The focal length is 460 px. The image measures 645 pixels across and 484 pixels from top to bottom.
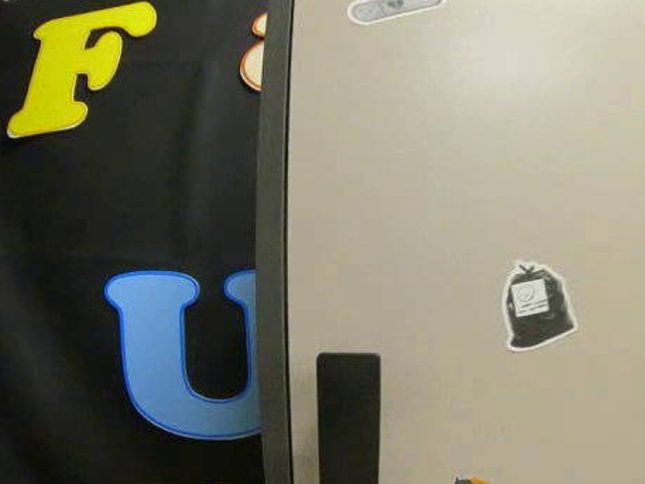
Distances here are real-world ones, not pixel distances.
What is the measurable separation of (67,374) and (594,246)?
759 mm

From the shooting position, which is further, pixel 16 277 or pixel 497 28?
pixel 16 277

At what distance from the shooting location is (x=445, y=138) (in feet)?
0.779

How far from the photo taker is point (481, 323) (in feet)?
0.743

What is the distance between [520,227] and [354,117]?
0.112m

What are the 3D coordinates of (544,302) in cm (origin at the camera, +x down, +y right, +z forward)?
(3.4, 11.6, 22.2)

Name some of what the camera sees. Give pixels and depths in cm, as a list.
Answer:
- shoe cabinet [537, 189]: 22.7 cm
- black vertical handle [349, 459]: 22.5 cm

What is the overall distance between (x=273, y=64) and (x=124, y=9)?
69.4 cm

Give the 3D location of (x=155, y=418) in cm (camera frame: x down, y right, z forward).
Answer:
(31.3, -27.1, 65.2)

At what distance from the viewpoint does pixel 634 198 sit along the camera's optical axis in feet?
0.711

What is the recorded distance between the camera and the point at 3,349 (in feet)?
2.117

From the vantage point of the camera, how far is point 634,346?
21.0cm

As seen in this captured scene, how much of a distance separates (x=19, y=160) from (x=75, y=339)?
0.375 meters

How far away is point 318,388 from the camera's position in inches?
9.10

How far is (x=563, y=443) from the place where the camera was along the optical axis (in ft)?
0.696

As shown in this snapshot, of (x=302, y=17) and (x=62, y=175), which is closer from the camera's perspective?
(x=302, y=17)

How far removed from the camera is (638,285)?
0.698ft
